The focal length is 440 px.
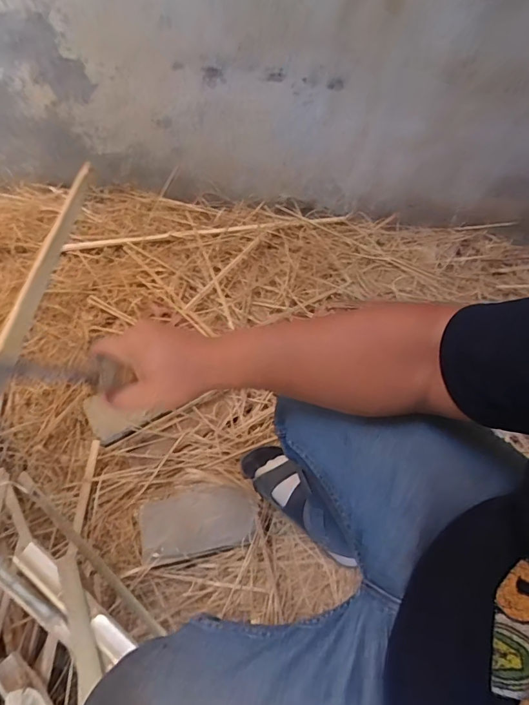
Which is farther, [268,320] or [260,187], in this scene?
[260,187]

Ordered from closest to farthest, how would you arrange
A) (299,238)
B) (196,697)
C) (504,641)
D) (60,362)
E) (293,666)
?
(504,641) → (196,697) → (293,666) → (60,362) → (299,238)

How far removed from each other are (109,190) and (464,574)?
1205mm

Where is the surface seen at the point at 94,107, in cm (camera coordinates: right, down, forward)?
(-40.9, -59.0, 105.2)

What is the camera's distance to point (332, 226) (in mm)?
1227

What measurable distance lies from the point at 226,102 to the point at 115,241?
16.85 inches

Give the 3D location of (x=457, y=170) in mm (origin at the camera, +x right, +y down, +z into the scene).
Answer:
(531, -501, 1204)

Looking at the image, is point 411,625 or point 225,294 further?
point 225,294

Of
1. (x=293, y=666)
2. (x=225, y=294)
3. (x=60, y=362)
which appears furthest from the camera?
(x=225, y=294)

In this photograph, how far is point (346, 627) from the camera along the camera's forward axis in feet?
1.395

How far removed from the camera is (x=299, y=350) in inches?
15.88

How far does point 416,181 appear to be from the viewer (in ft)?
4.218

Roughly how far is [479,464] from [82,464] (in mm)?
711

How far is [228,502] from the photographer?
30.40 inches

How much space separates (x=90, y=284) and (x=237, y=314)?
0.355 metres

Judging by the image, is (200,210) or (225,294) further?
(200,210)

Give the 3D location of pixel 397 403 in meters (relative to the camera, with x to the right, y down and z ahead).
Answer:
(0.126, 0.048, 0.412)

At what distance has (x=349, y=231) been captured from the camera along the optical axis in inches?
48.55

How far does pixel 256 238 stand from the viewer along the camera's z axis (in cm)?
114.3

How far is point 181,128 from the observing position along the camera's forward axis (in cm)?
109.8

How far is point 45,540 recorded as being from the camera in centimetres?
76.9

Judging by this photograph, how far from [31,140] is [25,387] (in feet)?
2.221

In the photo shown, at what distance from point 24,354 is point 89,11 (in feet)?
2.323
